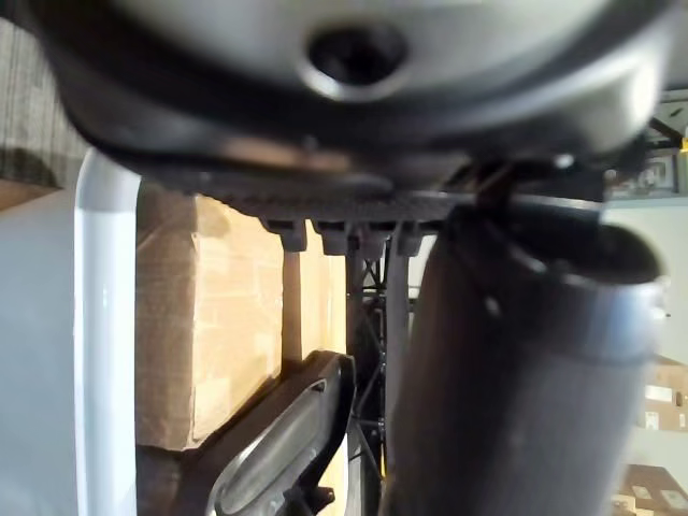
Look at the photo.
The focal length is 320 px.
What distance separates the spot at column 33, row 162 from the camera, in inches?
23.4in
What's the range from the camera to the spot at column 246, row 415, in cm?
29.0cm
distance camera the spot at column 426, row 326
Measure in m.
0.059m
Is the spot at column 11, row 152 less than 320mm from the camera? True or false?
false
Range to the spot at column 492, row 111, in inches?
1.8in
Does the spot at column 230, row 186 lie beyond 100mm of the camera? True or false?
false
